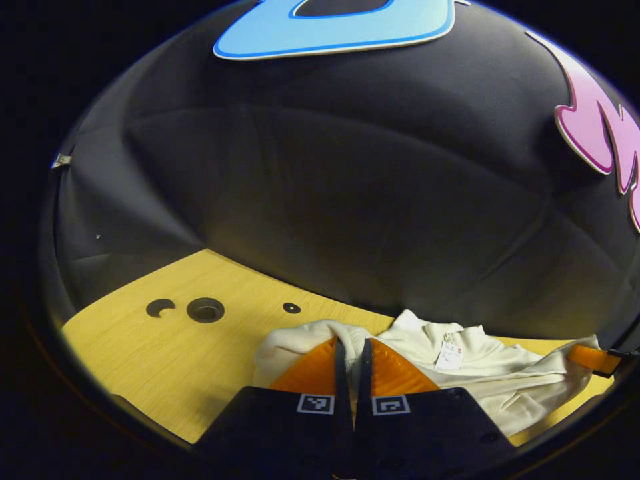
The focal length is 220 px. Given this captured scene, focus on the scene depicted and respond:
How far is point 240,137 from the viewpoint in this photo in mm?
216

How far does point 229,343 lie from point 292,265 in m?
0.161

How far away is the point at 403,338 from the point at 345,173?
25.1cm

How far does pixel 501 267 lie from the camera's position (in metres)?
0.183

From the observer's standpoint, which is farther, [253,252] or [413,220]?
[253,252]

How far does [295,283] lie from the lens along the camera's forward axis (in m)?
0.354

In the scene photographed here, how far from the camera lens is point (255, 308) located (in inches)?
11.42

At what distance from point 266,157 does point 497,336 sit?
0.494m

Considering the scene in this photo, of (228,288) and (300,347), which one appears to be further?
(228,288)

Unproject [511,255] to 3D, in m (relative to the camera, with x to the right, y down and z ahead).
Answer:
(0.213, 0.018, 0.169)

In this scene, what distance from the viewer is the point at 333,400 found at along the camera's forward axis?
2.39 inches

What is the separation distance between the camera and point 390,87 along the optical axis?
0.131 m

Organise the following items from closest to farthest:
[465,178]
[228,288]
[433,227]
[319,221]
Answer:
[465,178], [433,227], [319,221], [228,288]

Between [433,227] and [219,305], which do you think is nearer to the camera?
[433,227]

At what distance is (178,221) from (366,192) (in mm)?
402

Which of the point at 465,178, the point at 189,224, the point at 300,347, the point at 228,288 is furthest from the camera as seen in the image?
the point at 189,224

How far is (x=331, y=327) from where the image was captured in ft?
0.462

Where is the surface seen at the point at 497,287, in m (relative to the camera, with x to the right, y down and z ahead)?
(0.227, 0.071, 0.200)

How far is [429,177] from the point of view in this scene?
6.59 inches

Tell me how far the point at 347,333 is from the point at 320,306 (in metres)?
0.196

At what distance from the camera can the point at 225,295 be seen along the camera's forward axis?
30.2 centimetres

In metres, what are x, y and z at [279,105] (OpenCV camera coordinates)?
(-0.048, -0.155, 0.176)

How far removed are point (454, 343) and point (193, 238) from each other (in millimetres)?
537
